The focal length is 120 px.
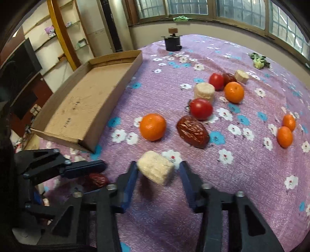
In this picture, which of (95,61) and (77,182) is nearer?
(77,182)

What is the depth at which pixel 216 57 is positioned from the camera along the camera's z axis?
284 mm

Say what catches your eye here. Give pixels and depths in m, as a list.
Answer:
- cylinder (155, 167): 0.107 m
- tray (87, 102): 0.217 m

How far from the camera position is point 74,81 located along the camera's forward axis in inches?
10.72

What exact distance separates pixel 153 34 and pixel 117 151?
1.908 metres

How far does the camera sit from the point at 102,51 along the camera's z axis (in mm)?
1592

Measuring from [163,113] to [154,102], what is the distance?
31 mm

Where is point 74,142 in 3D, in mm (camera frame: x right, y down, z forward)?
(-103, 11, 121)

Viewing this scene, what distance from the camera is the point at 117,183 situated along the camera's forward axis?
8.3 cm

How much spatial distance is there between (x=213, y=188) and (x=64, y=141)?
188 millimetres

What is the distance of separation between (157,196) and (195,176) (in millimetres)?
47

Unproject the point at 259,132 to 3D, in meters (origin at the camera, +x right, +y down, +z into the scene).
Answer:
(0.152, -0.002, 0.131)

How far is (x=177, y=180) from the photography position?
4.70 inches

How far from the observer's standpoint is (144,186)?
4.75 inches

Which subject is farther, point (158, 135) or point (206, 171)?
point (158, 135)

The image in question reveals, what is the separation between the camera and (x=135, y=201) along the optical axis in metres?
0.112

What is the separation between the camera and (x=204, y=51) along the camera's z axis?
1.062 ft

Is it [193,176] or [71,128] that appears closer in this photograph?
[193,176]
